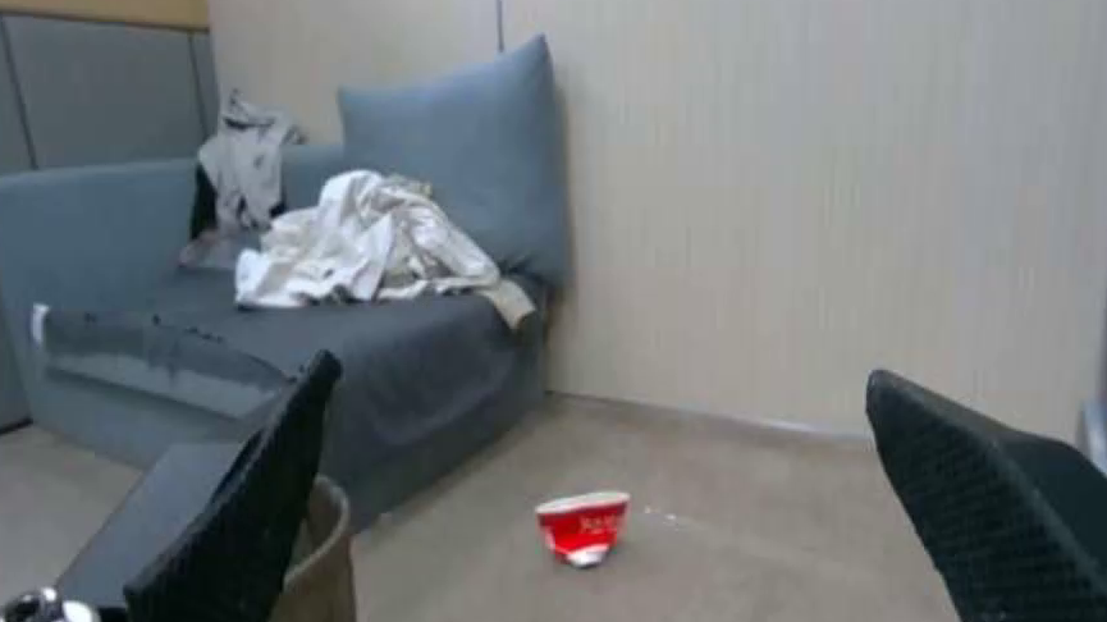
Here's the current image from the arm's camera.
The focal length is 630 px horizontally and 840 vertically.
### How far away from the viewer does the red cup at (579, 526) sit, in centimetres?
That's 104.1 centimetres.

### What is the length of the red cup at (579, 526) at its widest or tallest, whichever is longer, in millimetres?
Maybe 134 millimetres.

